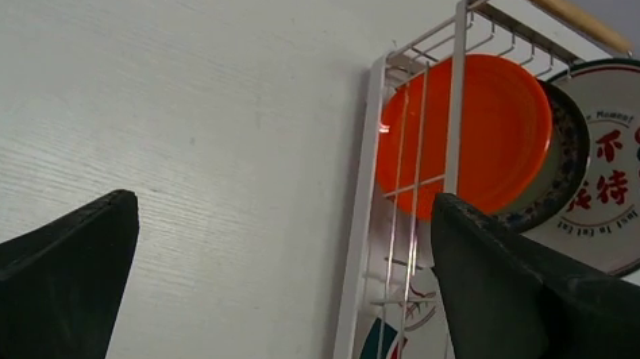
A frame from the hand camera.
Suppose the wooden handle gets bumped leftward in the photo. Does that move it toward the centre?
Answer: Yes
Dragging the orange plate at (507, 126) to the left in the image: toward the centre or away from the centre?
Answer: Toward the centre
